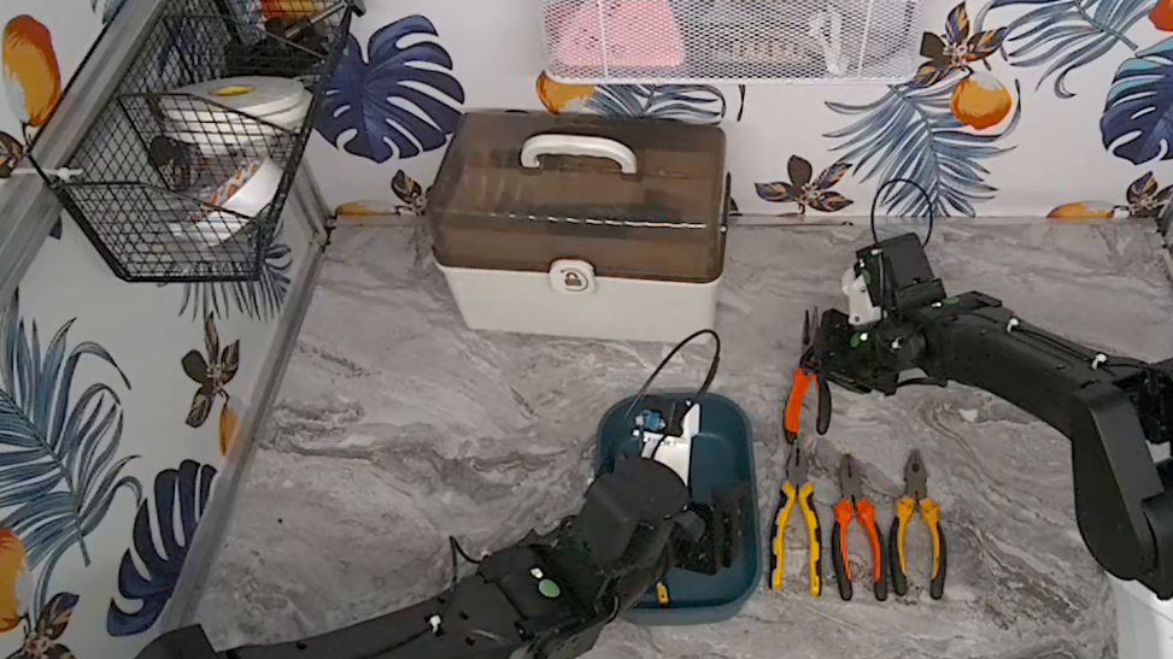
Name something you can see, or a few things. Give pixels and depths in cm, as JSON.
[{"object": "orange long nose pliers", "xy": [845, 509], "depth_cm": 95.7}, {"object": "orange black cutting pliers", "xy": [916, 496], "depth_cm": 96.0}, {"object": "pink triangle card", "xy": [626, 22], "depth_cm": 88.5}, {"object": "white brown toolbox", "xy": [597, 225], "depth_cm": 92.4}, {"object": "white bowl in basket", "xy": [213, 137], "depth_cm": 81.9}, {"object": "black wire basket", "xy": [182, 141], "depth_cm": 82.6}]
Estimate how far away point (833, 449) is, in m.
1.01
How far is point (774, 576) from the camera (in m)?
0.91
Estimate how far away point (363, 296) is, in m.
1.16
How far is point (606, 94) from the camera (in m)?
1.11
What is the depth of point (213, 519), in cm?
100.6
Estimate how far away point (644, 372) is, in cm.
108.8
